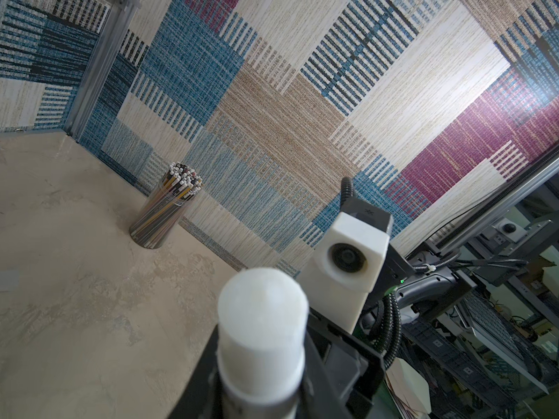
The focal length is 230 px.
**Question:** Quick one: depth of the spot at pixel (133, 171)?
A: 1739 millimeters
B: 1087 millimeters
C: 679 millimeters
D: 2782 millimeters
**Answer:** C

**Question:** In the actual world, the spot at pixel (446, 271) is how far from the spot at pixel (133, 171)?
A: 795 millimeters
B: 3445 millimeters
C: 2113 millimeters
D: 1296 millimeters
**Answer:** A

**Question:** How far is it from the spot at pixel (88, 371) over to the spot at pixel (129, 376)?
A: 55 millimeters
B: 27 millimeters
**Answer:** A

**Question:** How far does the camera sit from the spot at pixel (129, 376)?
A: 343 millimeters
B: 169 millimeters
C: 83 millimeters
D: 41 millimeters
**Answer:** A

**Question:** Depth to the spot at pixel (134, 346), please.
A: 375 millimeters
B: 224 millimeters
**Answer:** A

**Question:** From the camera, how far is the spot at pixel (182, 130)?
A: 632 millimeters
B: 246 millimeters
C: 395 millimeters
D: 1013 millimeters
**Answer:** A

